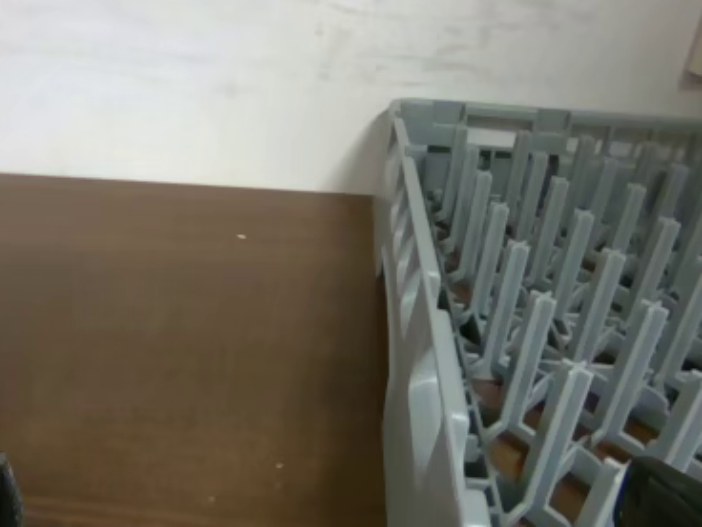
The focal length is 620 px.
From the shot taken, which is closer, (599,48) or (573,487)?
(573,487)

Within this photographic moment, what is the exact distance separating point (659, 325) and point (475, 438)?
0.156m

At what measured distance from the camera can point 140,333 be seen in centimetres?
40.1

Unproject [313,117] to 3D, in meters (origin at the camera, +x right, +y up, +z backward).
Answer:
(-0.036, 0.139, -0.589)

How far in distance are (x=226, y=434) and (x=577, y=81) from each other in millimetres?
457

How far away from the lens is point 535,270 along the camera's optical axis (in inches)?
20.08

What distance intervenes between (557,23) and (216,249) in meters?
0.360

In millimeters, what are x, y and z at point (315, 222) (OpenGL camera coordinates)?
(-33, 37, -565)

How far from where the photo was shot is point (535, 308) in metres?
0.324

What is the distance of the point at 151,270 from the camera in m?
0.471

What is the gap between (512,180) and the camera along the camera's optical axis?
1.959ft

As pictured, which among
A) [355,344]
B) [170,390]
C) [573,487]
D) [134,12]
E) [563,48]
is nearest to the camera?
[573,487]

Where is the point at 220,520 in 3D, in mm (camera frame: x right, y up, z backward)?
(-61, -120, -285)

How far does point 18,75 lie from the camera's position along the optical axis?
0.554 meters

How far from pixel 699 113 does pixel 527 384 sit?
41.2 cm

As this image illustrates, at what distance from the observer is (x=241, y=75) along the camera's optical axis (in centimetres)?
56.5

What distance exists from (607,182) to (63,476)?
1.640 feet

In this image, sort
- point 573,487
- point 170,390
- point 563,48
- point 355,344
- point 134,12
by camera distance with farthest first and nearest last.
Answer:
point 563,48
point 134,12
point 355,344
point 170,390
point 573,487

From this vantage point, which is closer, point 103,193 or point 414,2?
point 414,2

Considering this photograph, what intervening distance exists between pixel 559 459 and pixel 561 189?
1.060ft

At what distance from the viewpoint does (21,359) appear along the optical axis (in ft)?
1.205

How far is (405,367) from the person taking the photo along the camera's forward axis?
0.296 meters
